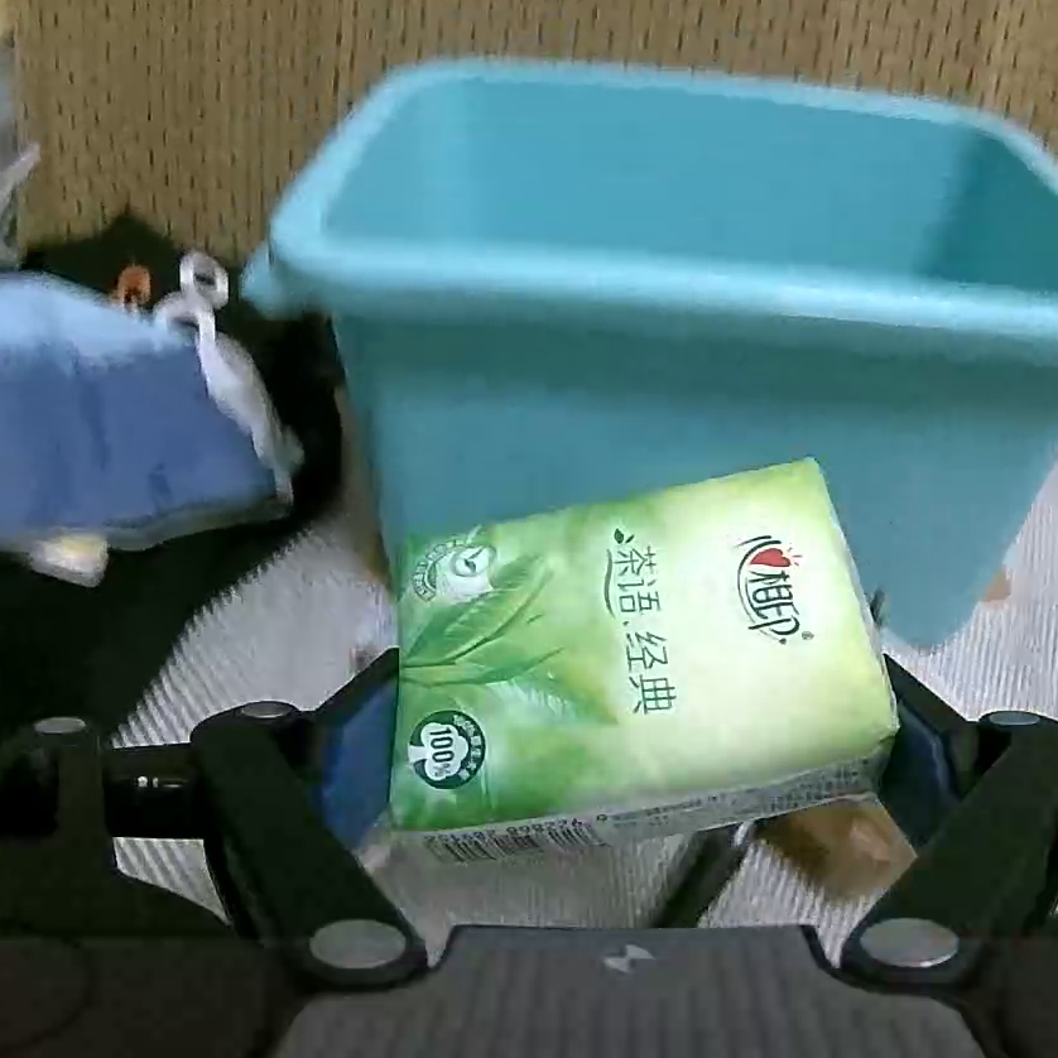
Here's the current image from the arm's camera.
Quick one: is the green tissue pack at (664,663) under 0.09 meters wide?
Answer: Yep.
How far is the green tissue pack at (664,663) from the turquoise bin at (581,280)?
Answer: Roughly 12.2 centimeters.
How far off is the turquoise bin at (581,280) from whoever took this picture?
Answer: Roughly 22.4 centimeters.
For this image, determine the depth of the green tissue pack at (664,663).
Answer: Roughly 12.5 centimeters.
